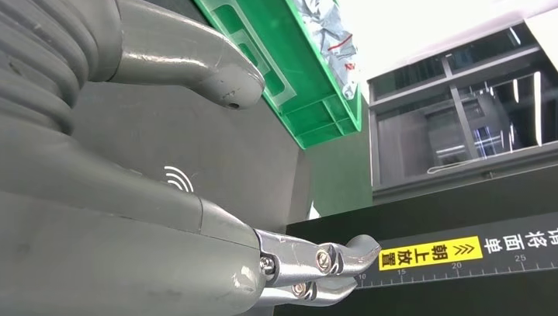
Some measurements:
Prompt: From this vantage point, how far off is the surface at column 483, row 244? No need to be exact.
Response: ~25 centimetres

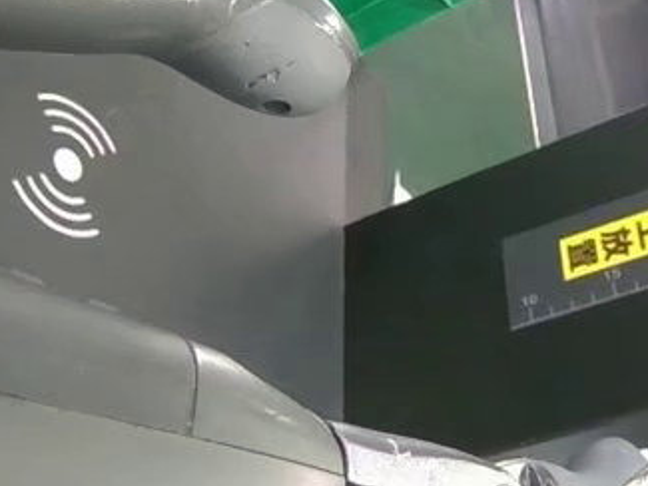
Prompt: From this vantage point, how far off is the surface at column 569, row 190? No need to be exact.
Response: ~34 centimetres

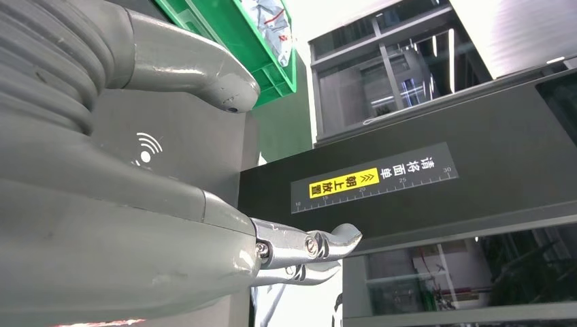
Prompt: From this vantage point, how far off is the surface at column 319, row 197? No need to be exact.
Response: ~34 centimetres

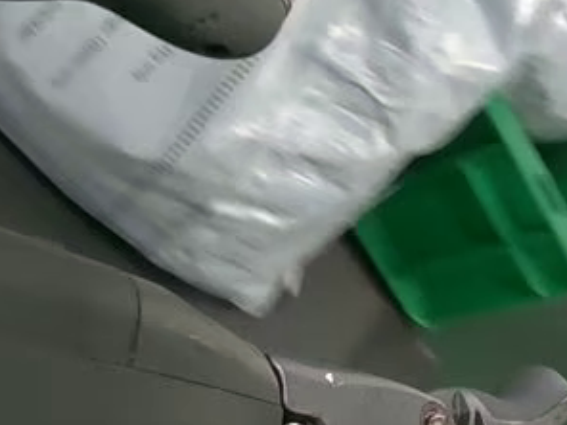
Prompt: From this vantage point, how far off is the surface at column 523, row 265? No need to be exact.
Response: ~33 centimetres

